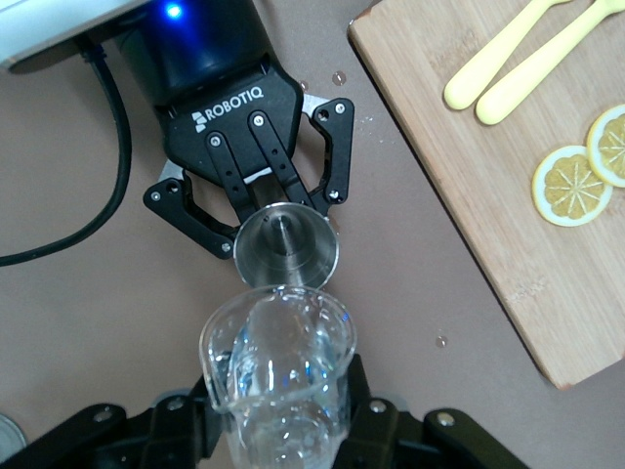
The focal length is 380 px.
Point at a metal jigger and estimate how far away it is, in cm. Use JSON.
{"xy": [285, 244], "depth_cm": 16.7}
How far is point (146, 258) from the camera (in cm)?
30.4
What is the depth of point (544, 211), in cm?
27.6
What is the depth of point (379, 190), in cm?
29.4
